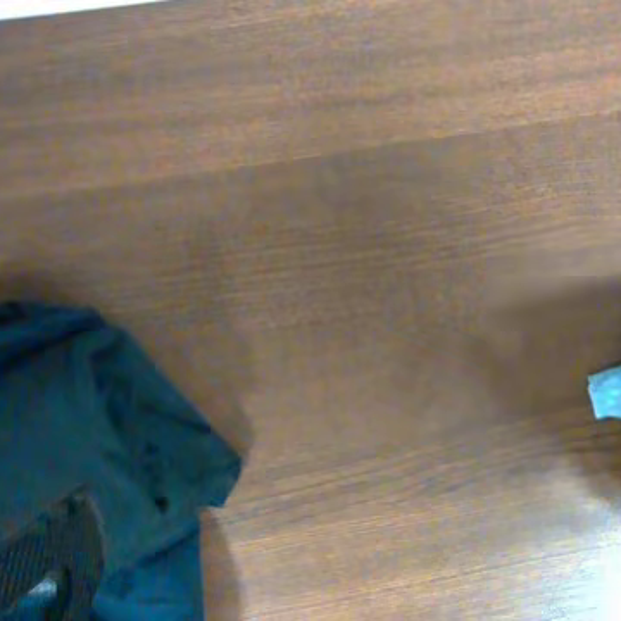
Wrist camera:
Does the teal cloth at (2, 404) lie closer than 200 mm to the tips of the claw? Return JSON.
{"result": false}

